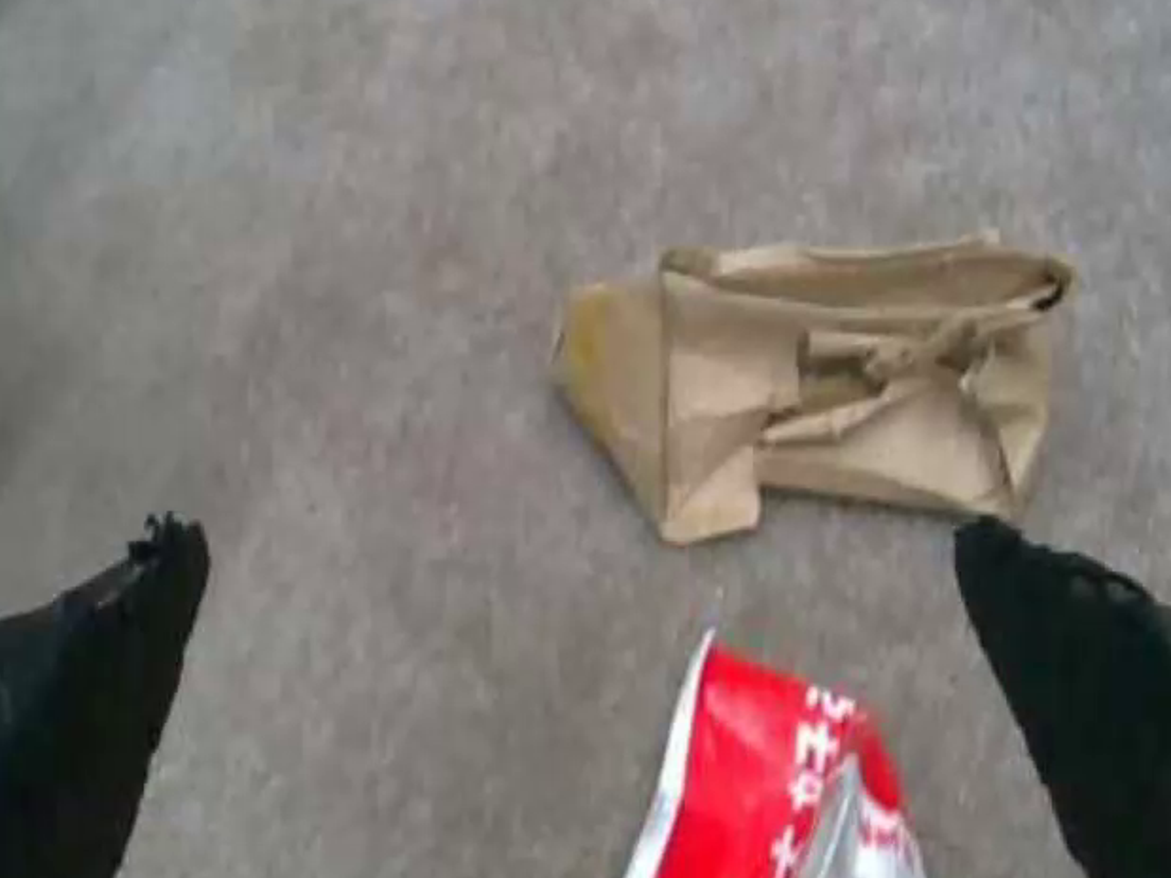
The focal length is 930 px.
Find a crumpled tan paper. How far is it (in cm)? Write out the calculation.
Position in the image: (821, 377)
Edge pixels: (565, 400), (1047, 382)
Size in the image = √((1047 - 565)² + (400 - 382)²) = 482 px
Real size ≈ 16.8 cm
Distance from the camera = focal length · real size / size in the image = 930 · 16.8 / 482 = 32.4 cm
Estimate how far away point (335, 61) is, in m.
0.539
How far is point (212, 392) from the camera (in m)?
0.430
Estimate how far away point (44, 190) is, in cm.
53.2
